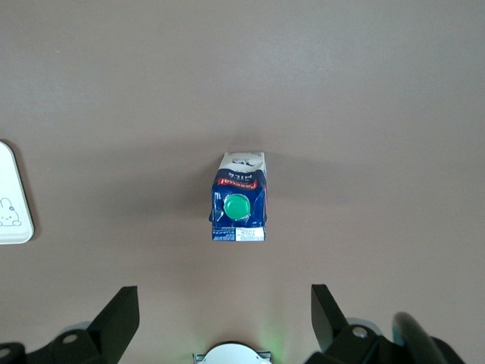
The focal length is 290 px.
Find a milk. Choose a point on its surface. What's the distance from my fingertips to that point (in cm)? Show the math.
Where the fingertips would meet: pixel (224, 290), depth: about 16.4 cm
Milk: pixel (239, 205), depth: about 37.5 cm
Ahead = object depth - fingertip depth = 37.5 - 16.4 = 21.1 cm
Right of the fingertips: about 0.4 cm
Down from the fingertips: about -3.1 cm
Total distance = sqrt(ahead^2 + right^2 + down^2) = sqrt(21.1^2 + 0.4^2 + (-3.1)^2) = 21.3 cm
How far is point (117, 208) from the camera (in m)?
0.60
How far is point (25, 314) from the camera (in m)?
0.69
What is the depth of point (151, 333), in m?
0.69
